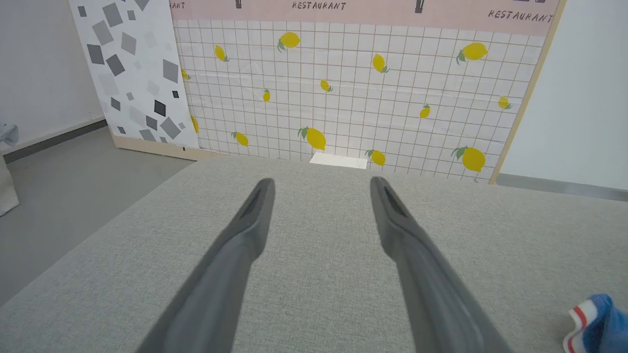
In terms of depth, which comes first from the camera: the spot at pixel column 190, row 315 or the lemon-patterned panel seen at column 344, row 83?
the spot at pixel column 190, row 315
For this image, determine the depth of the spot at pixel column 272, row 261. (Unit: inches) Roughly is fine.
10in
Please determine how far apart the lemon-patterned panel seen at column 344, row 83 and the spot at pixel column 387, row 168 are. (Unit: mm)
374mm
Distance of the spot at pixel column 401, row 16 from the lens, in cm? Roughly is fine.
71cm
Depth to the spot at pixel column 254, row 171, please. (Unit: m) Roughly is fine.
0.44m
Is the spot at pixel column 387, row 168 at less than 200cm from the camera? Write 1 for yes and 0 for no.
1
